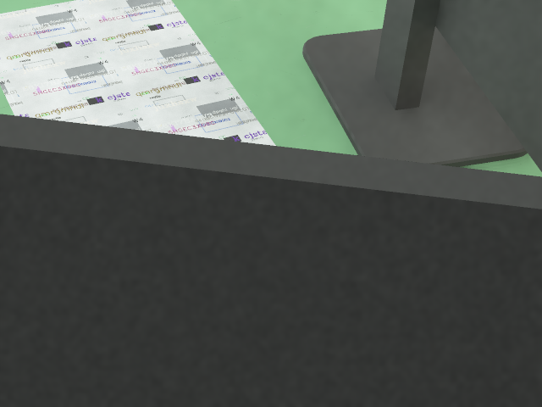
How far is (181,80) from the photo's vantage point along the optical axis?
1100 mm

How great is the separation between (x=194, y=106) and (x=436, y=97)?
23.5 cm

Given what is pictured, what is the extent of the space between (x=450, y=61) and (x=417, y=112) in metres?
0.098

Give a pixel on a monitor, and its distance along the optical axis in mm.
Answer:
[449,96], 1095 mm

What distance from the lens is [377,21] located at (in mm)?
1205

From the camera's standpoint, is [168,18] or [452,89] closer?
[452,89]

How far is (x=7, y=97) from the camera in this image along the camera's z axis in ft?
3.475

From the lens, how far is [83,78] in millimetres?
1091

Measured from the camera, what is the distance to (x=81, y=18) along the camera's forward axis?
116.9 centimetres

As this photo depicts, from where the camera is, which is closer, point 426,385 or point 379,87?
point 426,385

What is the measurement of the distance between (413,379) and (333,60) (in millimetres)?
654

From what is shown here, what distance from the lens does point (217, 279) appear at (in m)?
0.481

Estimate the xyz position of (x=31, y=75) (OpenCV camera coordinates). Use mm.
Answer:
(-232, -124, 1088)

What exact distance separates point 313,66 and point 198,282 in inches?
26.01

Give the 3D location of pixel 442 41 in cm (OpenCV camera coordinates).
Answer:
(17.8, -16.8, 116.6)

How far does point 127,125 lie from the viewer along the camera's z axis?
3.415 ft

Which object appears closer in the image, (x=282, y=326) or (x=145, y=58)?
(x=282, y=326)

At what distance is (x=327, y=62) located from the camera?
1124mm
